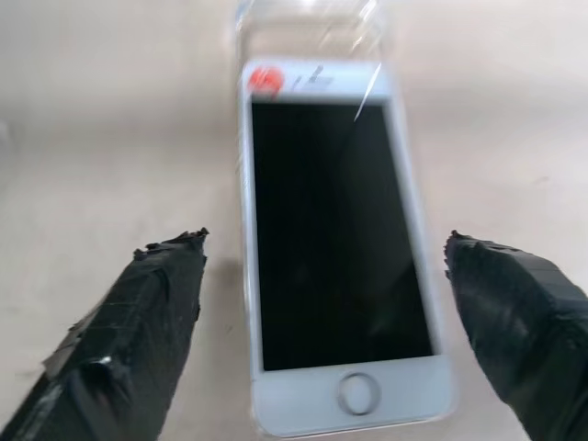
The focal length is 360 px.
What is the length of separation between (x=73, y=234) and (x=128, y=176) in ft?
0.084

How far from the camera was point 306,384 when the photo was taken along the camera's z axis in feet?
0.341

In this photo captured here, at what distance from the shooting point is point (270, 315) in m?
0.107

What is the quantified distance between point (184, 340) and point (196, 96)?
9.1 centimetres

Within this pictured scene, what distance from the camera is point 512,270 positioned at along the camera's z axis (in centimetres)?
7.1

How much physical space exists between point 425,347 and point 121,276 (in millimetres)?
90

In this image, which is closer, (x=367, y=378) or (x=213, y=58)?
(x=367, y=378)

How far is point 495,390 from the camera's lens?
7.7 cm

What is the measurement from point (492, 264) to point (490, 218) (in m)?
0.063

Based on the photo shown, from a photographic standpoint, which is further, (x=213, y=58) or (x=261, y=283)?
(x=213, y=58)

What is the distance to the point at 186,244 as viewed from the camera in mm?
89

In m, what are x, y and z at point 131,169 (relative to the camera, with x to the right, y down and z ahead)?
(-0.055, -0.018, 0.125)

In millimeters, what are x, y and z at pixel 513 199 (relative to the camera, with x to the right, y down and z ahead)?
(84, -8, 135)

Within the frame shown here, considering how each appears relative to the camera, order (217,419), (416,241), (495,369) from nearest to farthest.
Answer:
(495,369) → (217,419) → (416,241)

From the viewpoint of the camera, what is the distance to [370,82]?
0.141 metres

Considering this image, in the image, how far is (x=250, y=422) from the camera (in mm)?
99

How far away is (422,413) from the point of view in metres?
0.106

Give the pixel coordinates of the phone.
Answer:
[335,239]
